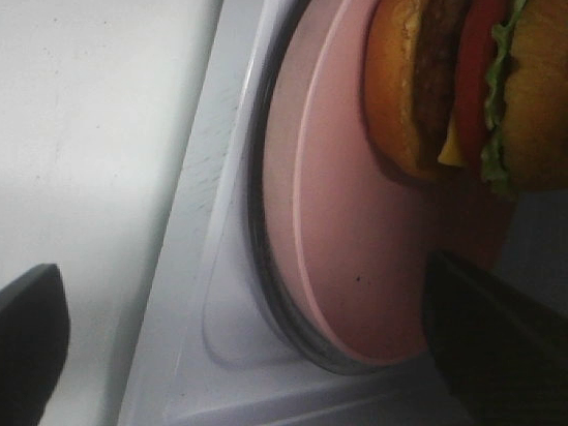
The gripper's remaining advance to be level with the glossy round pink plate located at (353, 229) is 12.7 centimeters.
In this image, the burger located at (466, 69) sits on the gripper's right.
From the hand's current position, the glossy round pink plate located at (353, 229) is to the right.
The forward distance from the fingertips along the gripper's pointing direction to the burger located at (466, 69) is 9.9 centimeters.
